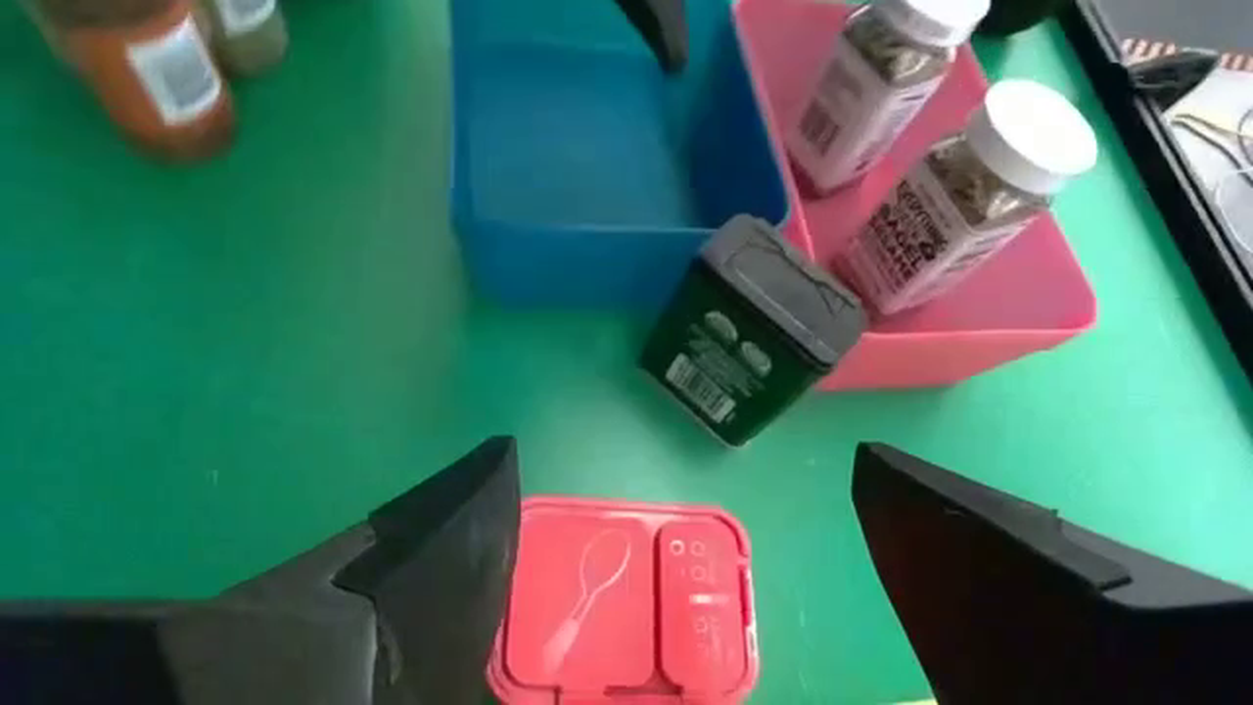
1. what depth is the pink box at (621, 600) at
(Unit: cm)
About 14.6 centimetres.
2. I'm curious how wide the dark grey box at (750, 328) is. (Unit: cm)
Roughly 5.4 centimetres.
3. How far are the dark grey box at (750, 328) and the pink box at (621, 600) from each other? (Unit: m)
Roughly 0.095 metres.
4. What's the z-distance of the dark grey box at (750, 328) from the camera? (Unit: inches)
The dark grey box at (750, 328) sits about 8.0 inches away.
